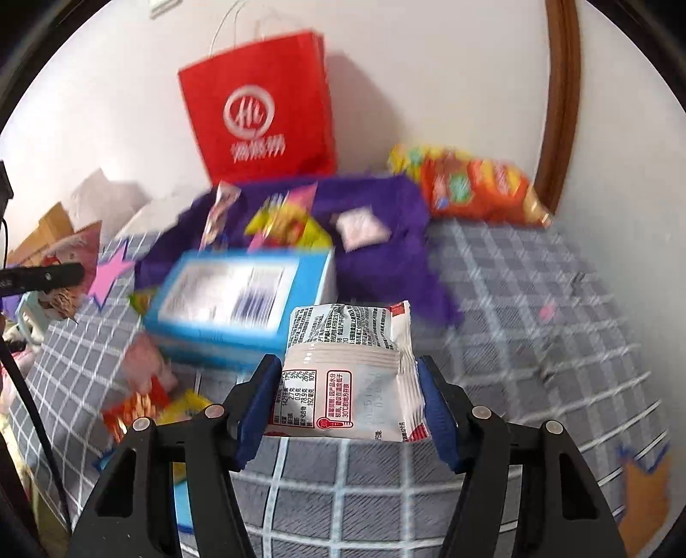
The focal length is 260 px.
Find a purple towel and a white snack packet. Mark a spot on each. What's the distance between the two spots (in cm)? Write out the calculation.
Purple towel: at (389, 272), depth ≈ 22.2 cm
White snack packet: at (348, 376), depth ≈ 10.2 cm
Difference across the image ≈ 6.2 cm
Depth difference = 22.2 - 10.2 = 12.0 cm
Total distance = √(difference across the image² + depth difference²) = √(6.2² + 12.0²) = 13.5 cm
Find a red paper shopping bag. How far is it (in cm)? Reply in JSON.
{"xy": [258, 103], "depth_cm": 30.4}
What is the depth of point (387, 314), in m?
0.126
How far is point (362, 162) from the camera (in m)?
0.492
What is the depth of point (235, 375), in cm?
19.8
